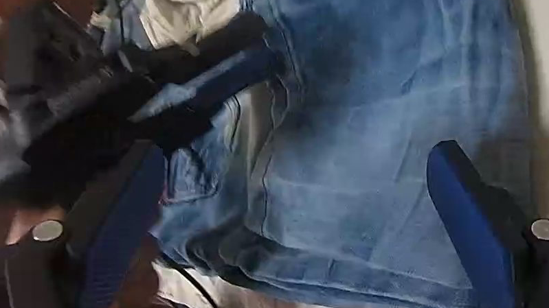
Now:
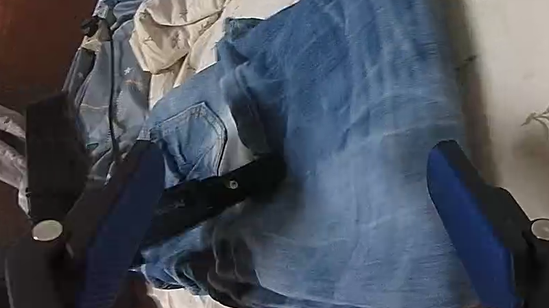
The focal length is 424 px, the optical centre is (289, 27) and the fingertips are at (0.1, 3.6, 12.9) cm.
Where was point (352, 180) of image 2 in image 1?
[387, 152]
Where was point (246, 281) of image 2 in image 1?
[261, 258]
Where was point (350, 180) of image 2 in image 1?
[384, 153]
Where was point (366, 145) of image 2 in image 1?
[406, 112]
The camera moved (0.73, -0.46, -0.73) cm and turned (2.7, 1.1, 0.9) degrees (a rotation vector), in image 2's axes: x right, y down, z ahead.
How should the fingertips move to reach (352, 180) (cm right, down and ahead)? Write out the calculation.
Match in image 1: (387, 152)
Lens distortion: too large to triangulate
Depth: about 18.0 cm
Right of the camera: about 2.8 cm
Down from the camera: about 6.9 cm
Offset = (right, down, depth) - fingertips = (2.8, 6.9, 18.0) - (0.1, 3.6, 12.9) = (2.7, 3.3, 5.1) cm
Is that point where the fingertips would close? no
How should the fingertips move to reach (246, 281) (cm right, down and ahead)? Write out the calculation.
Match in image 1: (261, 258)
Lens distortion: too large to triangulate
Depth: about 20.8 cm
Right of the camera: about -2.5 cm
Down from the camera: about 14.4 cm
Offset = (right, down, depth) - fingertips = (-2.5, 14.4, 20.8) - (0.1, 3.6, 12.9) = (-2.6, 10.8, 7.9) cm
Is that point where the fingertips would close? no
